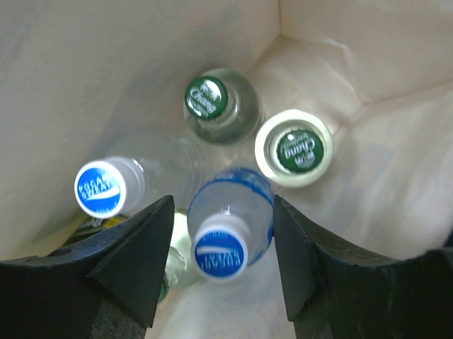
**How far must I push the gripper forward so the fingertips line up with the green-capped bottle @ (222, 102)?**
5.7 centimetres

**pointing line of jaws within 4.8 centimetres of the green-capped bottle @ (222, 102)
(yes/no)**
Yes

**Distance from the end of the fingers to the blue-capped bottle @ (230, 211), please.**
1.2 centimetres

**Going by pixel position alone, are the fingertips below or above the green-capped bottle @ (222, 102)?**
Below

